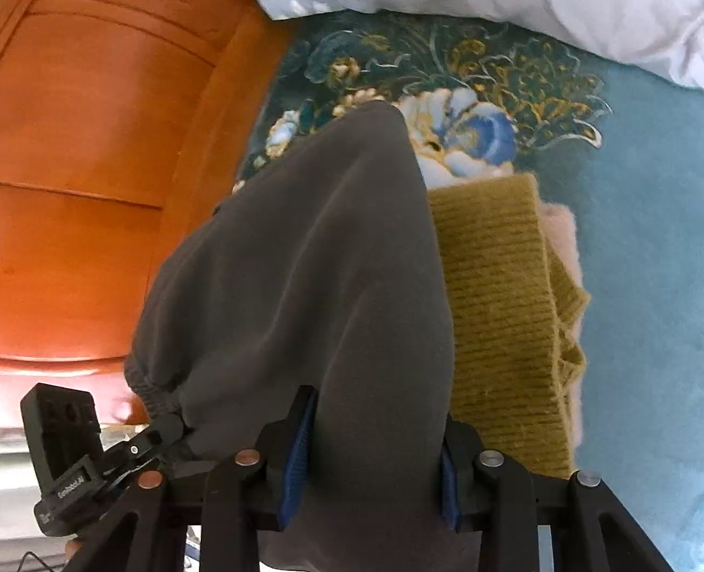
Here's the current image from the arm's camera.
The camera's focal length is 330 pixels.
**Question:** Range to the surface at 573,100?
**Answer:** 0.248 meters

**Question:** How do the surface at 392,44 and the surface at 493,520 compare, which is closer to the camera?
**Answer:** The surface at 493,520

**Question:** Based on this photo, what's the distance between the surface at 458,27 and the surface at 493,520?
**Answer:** 0.478 meters

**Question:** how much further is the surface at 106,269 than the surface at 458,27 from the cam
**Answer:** 0.162 meters

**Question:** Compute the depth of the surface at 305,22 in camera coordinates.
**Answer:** 0.498 meters

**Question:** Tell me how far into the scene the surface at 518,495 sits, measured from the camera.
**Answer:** 0.061 meters

